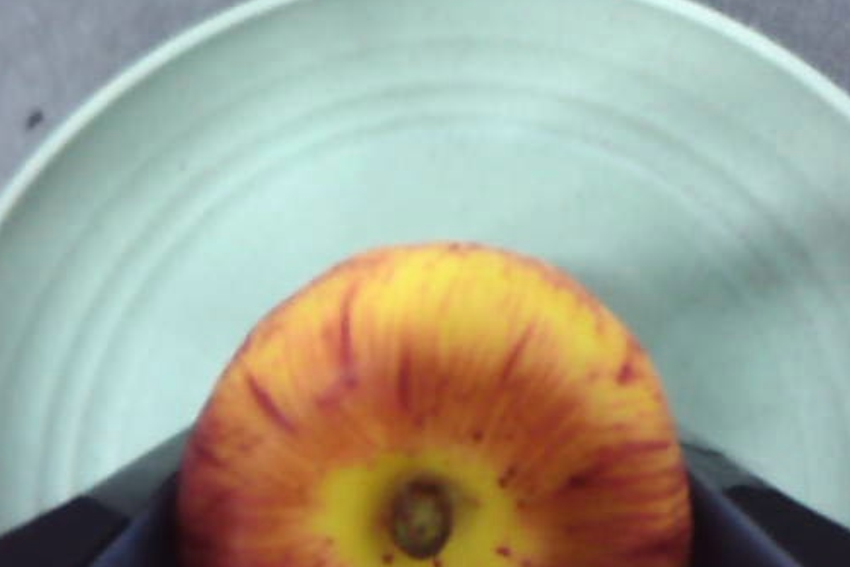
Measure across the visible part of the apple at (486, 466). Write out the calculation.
Real span ≈ 6.2 cm
Edges: (183, 466), (681, 466)
Span in the image = 681 - 183 = 498 px
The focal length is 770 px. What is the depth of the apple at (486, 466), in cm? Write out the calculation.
Depth = focal length × real span / span in the image = 770 × 6.2 / 498 = 9.6 cm
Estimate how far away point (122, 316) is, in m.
0.171
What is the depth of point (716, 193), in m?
0.161
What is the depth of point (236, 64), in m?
0.163
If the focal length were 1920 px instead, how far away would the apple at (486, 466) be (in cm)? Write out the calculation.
Depth = focal length × real span / span in the image = 1920 × 6.2 / 498 = 23.9 cm
